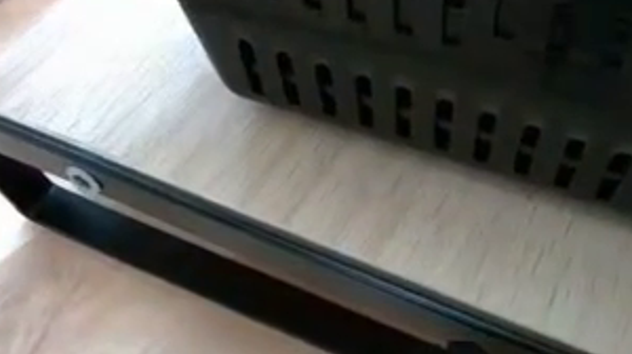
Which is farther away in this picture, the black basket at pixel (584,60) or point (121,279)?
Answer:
point (121,279)
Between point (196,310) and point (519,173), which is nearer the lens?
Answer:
point (519,173)
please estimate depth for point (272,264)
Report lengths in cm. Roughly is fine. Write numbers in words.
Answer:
thirteen centimetres
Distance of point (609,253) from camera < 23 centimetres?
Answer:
yes
